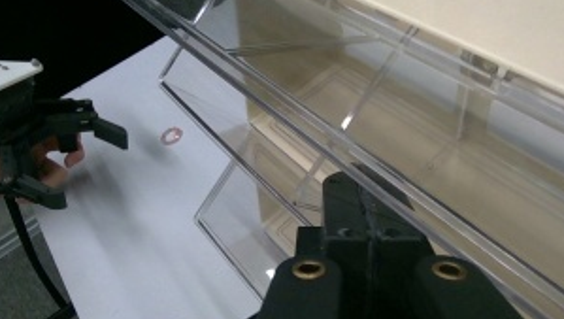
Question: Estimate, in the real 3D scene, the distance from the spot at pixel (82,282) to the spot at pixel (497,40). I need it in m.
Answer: It's about 0.440 metres.

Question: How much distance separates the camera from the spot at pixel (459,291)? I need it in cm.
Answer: 6.4 centimetres or so.

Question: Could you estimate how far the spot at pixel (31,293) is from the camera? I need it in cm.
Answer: 134.0 centimetres.

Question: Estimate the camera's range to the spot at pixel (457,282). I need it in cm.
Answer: Its depth is about 6.6 centimetres.

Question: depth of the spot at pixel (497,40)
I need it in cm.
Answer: It's roughly 14.1 centimetres from the lens.

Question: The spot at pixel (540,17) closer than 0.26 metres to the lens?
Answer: yep

